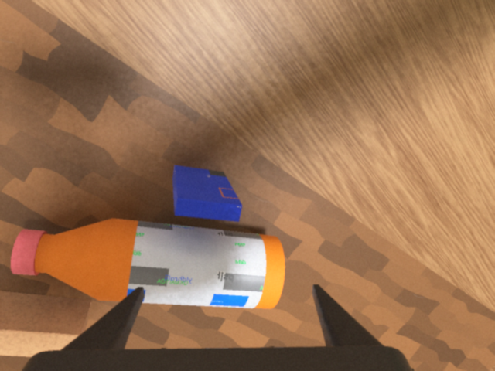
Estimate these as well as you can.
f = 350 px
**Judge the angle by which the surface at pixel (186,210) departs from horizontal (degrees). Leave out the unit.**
0

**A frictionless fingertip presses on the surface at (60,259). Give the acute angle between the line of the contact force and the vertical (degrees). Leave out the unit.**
31

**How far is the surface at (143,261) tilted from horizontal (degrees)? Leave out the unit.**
30

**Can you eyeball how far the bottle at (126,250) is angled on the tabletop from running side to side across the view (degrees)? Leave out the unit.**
13

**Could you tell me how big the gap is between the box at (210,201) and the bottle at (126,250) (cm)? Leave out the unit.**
2.9

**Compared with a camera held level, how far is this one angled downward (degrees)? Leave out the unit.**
68

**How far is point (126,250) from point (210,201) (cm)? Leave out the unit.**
7.1

